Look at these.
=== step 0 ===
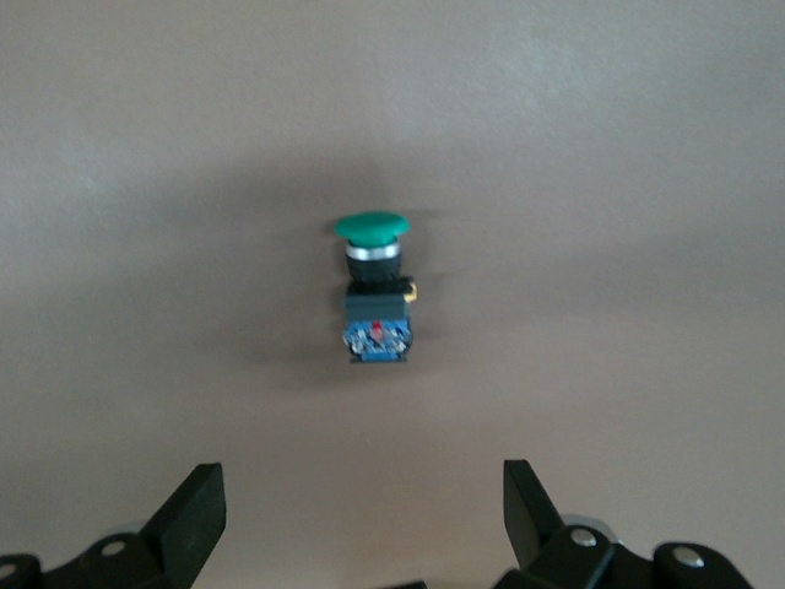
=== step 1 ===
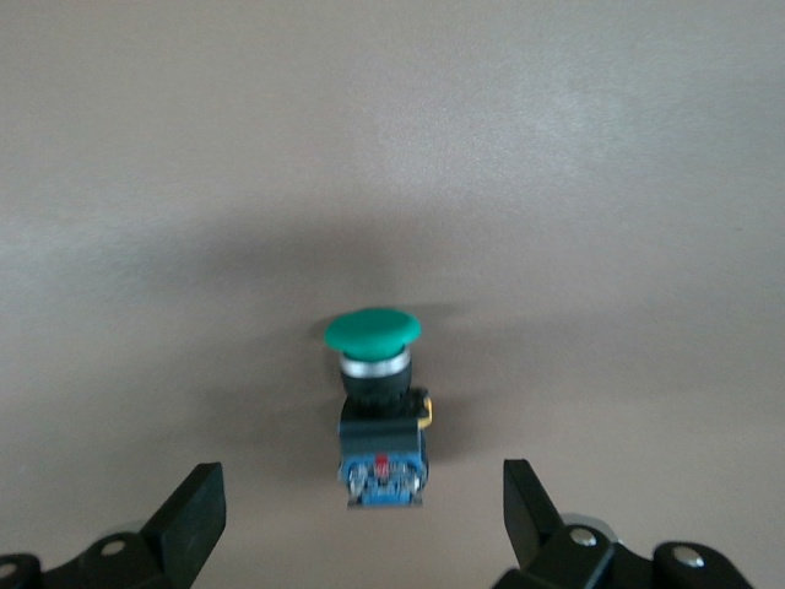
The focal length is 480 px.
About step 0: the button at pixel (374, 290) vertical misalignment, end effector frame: 2 inches up
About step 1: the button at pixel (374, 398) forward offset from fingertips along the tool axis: 1 inch
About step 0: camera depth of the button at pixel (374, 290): 10 inches
